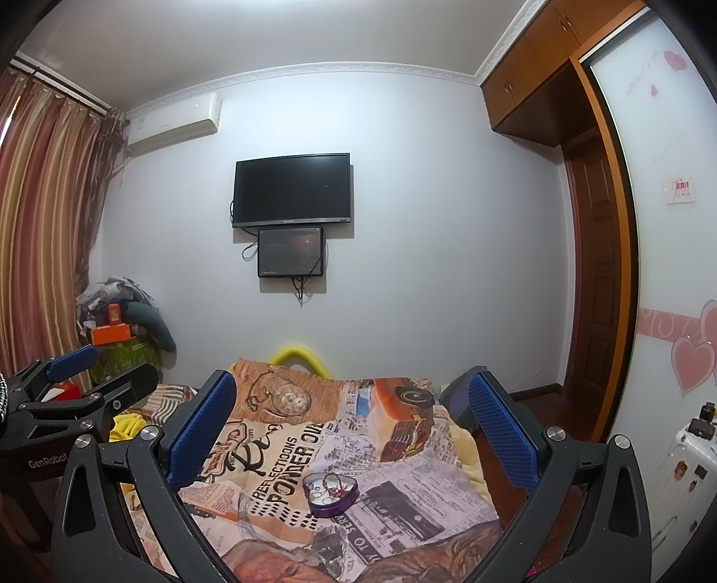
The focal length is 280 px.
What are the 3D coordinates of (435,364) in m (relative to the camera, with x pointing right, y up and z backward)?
(0.552, -0.439, -1.689)

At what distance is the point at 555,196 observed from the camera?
161.3 centimetres

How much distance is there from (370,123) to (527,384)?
219.6 cm

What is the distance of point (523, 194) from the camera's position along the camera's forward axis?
1611 millimetres

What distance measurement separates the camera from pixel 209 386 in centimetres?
10.4

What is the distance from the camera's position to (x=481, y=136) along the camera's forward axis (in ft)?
5.16

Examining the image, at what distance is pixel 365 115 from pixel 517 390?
225.2 cm

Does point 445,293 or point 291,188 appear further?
point 445,293

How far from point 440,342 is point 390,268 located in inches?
22.33

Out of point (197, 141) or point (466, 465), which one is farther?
point (197, 141)

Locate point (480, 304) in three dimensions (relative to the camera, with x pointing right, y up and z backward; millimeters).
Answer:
(851, -53, -1666)

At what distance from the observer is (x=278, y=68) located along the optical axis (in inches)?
57.93

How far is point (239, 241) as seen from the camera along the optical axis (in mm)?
1613

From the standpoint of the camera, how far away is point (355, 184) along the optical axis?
159.6 centimetres

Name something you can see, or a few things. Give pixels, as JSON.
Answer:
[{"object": "curtain", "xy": [40, 224]}, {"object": "white suitcase", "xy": [681, 470]}]

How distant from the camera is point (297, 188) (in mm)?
1520

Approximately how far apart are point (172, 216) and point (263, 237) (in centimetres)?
76.4

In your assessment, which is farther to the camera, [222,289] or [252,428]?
[222,289]
